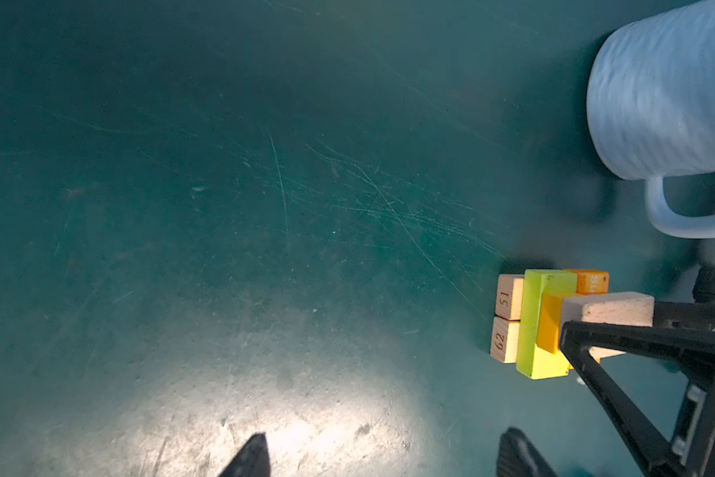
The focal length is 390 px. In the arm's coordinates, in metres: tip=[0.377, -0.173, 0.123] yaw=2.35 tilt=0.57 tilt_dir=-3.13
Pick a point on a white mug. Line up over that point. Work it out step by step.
White mug: at (700, 86)
Where the gripper would land: (288, 321)
Offset right in the image ≈ 0.202 m
Offset up in the image ≈ 0.113 m
Image right, in the arm's axes = (cos(yaw), sin(yaw)) = (cos(2.35), sin(2.35)) = (-0.703, 0.711)
Image up, in the arm's axes = (-sin(yaw), cos(yaw)) = (-0.711, -0.703)
Move = offset right × image right + offset up × image up = 0.202 × (-0.703, 0.711) + 0.113 × (-0.711, -0.703) = (-0.222, 0.064) m
Target = tip + move = (0.377, -0.173) + (-0.222, 0.064) = (0.155, -0.109) m
Distance to move = √((-0.222)² + 0.064²) = 0.231 m
Lined up before moving (within 0.02 m)? 0.231 ≥ 0.02, so no
